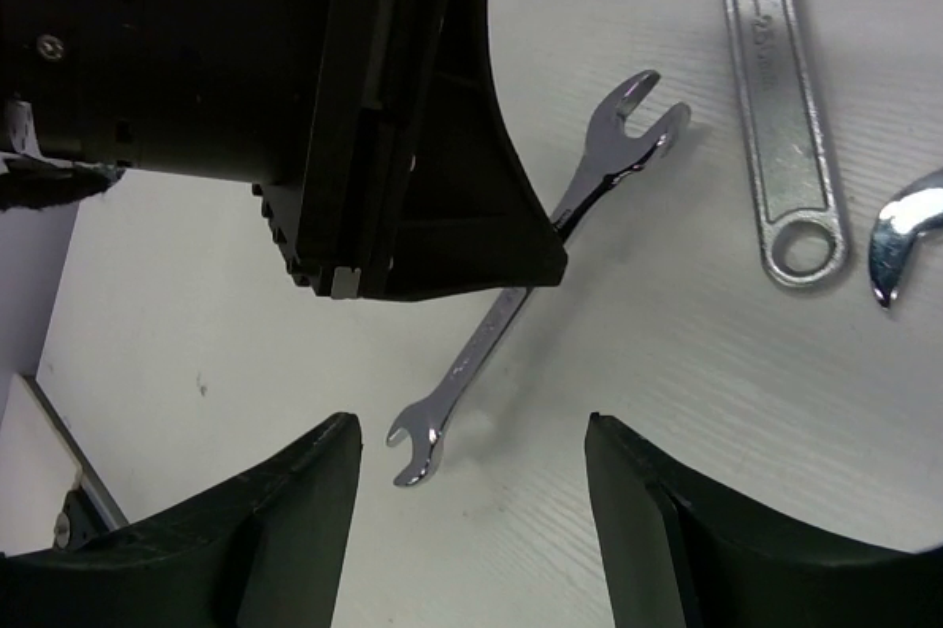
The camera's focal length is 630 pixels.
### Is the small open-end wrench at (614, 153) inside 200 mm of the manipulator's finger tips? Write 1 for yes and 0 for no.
1

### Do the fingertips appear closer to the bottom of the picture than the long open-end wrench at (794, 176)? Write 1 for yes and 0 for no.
1

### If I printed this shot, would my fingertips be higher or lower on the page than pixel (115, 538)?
higher

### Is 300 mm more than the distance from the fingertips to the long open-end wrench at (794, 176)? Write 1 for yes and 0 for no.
1

